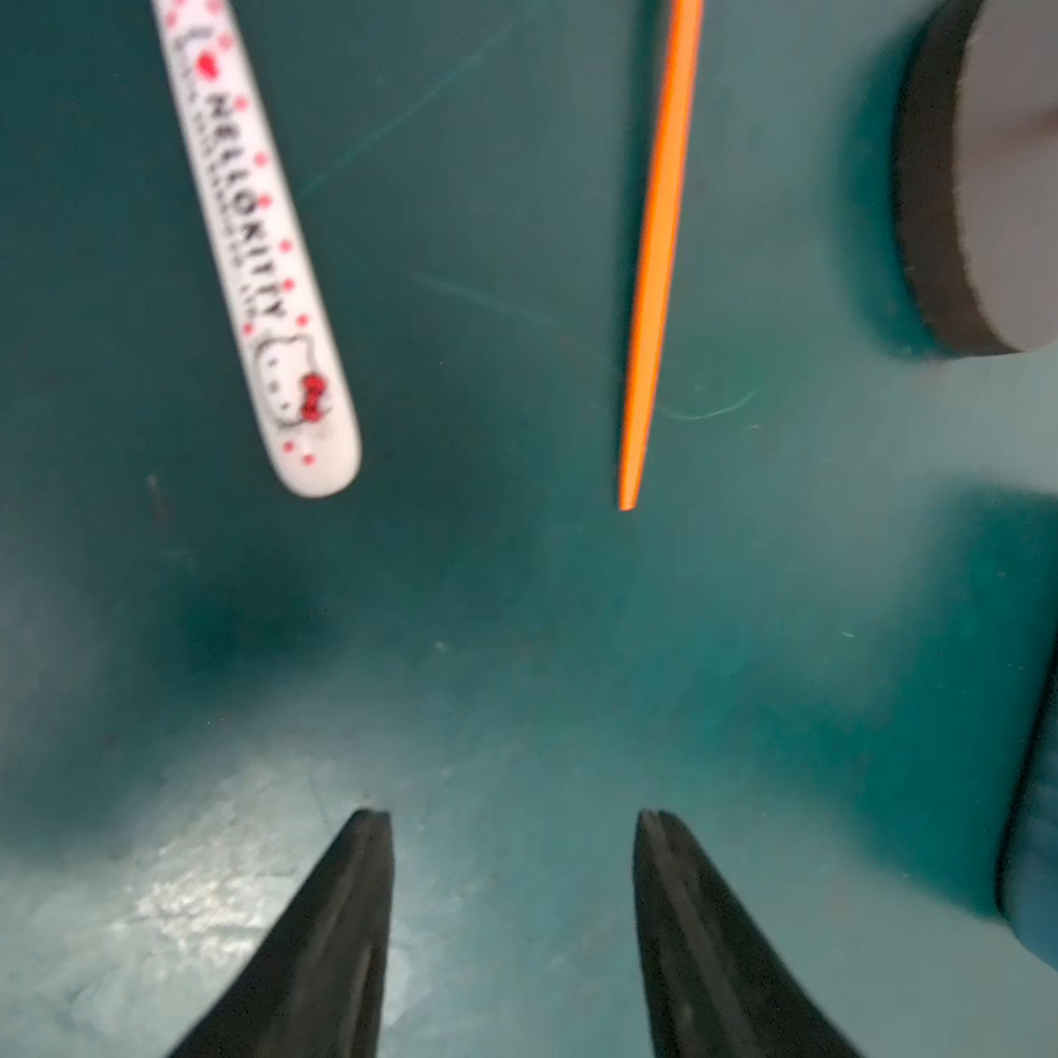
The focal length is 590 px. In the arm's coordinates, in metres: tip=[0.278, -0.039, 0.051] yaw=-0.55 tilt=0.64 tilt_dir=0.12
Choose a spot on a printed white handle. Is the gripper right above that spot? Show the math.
Printed white handle: at (281, 332)
Spot straight below the gripper: (424, 743)
Offset right in the image ≈ -0.028 m
Offset up in the image ≈ 0.078 m
Image right, in the arm's axes = (cos(yaw), sin(yaw)) = (cos(-0.55), sin(-0.55)) = (0.853, -0.523)
Image up, in the arm's axes = (-sin(yaw), cos(yaw)) = (0.523, 0.853)
Move = offset right × image right + offset up × image up = -0.028 × (0.853, -0.523) + 0.078 × (0.523, 0.853) = (0.017, 0.081) m
Goal = tip + move = (0.278, -0.039) + (0.017, 0.081) = (0.295, 0.042) m
Distance to move = √(0.017² + 0.081²) = 0.083 m
Lined up (within 0.02 m)? 0.083 ≥ 0.02, so no
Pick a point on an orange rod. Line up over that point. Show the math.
Orange rod: at (658, 248)
Spot straight below the gripper: (424, 743)
Offset right in the image ≈ 0.061 m
Offset up in the image ≈ 0.105 m
Image right, in the arm's axes = (cos(yaw), sin(yaw)) = (cos(-0.55), sin(-0.55)) = (0.853, -0.523)
Image up, in the arm's axes = (-sin(yaw), cos(yaw)) = (0.523, 0.853)
Move = offset right × image right + offset up × image up = 0.061 × (0.853, -0.523) + 0.105 × (0.523, 0.853) = (0.107, 0.058) m
Goal = tip + move = (0.278, -0.039) + (0.107, 0.058) = (0.385, 0.019) m
Distance to move = √(0.107² + 0.058²) = 0.122 m
Lined up before the move (within 0.02 m)? 0.122 ≥ 0.02, so no
